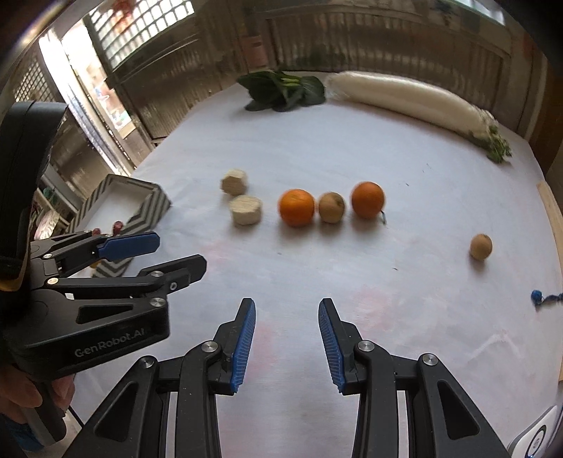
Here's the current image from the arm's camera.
Q: How far off is pixel column 258, row 399 from whoever took this picture? [mm] Roughly is fine.
A: 129
Q: Please tell me the depth of pixel column 287, row 229 as seen from the camera. [mm] Roughly is fine.
A: 197
Q: nearer the camera? pixel column 169, row 206 or pixel column 346, row 89
A: pixel column 169, row 206
Q: Measure pixel column 258, row 399 to pixel column 403, row 413, straight line. [mm] Roughly is fine.
A: 106
Q: Depth estimate for pixel column 403, row 413, please. [mm] Roughly is fine.
A: 101
